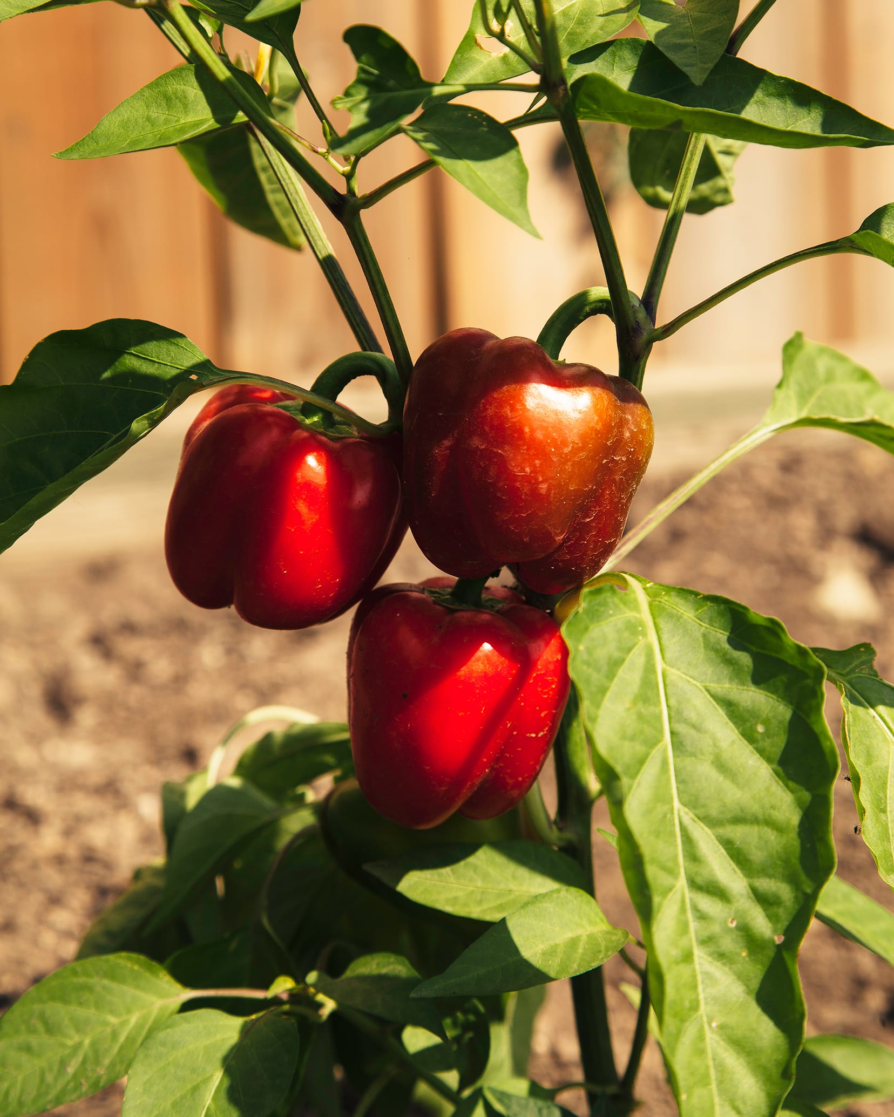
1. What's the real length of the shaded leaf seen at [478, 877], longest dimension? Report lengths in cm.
about 7.0cm
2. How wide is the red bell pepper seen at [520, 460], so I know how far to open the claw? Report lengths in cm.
about 7.9cm
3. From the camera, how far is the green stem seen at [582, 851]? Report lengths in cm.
about 55.9cm
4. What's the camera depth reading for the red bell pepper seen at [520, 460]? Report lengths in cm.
about 46.1cm
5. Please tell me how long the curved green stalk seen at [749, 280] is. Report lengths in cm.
about 6.7cm
